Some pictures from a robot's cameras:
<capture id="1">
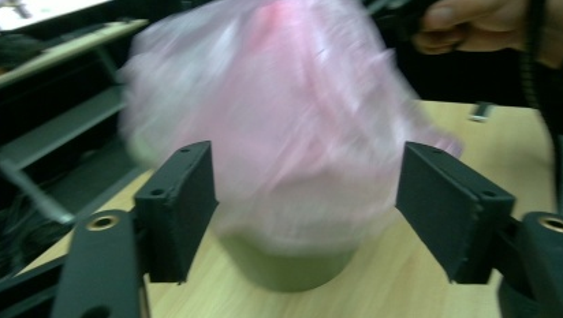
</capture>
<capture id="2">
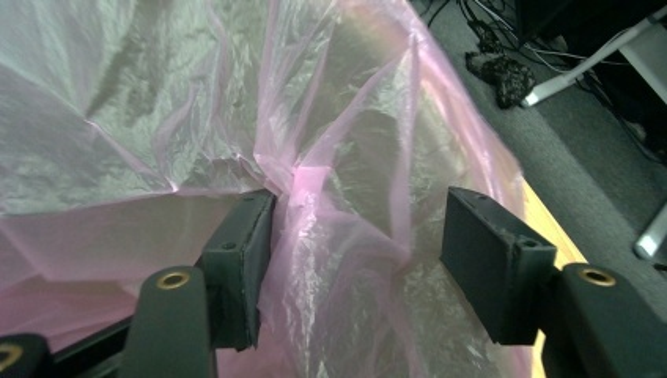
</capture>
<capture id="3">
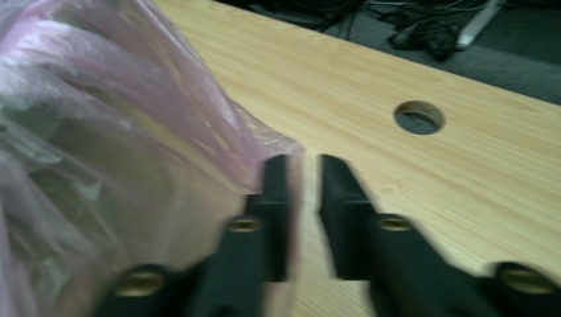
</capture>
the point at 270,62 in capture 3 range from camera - 0.38 m
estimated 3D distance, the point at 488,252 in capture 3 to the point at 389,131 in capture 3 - 0.13 m
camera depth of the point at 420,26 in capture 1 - 0.23 m
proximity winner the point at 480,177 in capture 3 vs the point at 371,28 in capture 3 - The point at 480,177 in capture 3
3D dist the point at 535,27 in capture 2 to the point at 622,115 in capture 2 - 0.70 m
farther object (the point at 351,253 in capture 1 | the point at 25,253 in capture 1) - The point at 25,253 in capture 1
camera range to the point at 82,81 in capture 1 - 1.87 m
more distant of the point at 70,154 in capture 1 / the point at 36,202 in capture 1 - The point at 70,154 in capture 1
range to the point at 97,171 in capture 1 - 1.89 m
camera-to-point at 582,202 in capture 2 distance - 1.40 m
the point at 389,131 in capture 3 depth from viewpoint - 0.29 m
